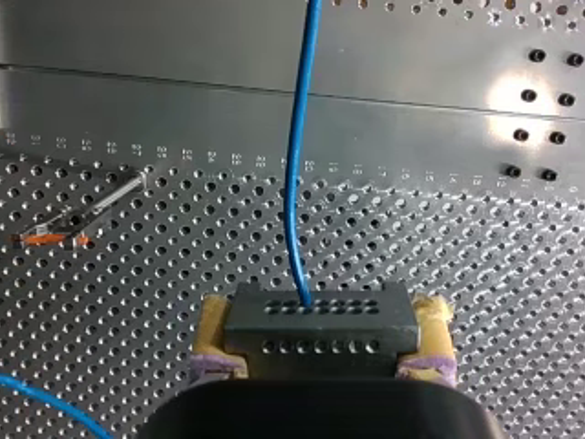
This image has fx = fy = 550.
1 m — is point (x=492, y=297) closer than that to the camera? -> yes
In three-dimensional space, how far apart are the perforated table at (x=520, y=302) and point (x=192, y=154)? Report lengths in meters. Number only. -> 0.313
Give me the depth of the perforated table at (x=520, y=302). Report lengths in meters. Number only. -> 0.483
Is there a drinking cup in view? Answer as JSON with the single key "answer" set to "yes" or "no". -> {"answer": "no"}
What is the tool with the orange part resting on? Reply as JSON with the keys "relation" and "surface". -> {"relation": "on", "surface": "perforated metal surface"}
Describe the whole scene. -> A dark gripper with yellowish and purple padding on its sides reaches in from the bottom of the view, over a grey metal surface covered in rows of holes. A blue cable runs from the top of the view down to the gripper, and another piece of blue cable shows at the lower left. A slim metal tool with an orange part lies off to the left, and a row of printed numbers runs along the metal.
